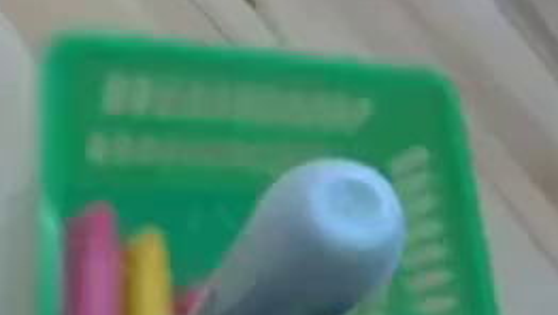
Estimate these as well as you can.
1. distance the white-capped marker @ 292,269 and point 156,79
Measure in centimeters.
11.9
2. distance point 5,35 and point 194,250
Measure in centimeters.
9.2
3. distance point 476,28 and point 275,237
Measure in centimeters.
25.7
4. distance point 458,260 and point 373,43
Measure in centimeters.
11.2
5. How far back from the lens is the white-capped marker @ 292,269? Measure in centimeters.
6.3
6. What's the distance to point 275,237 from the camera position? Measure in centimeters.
6.3
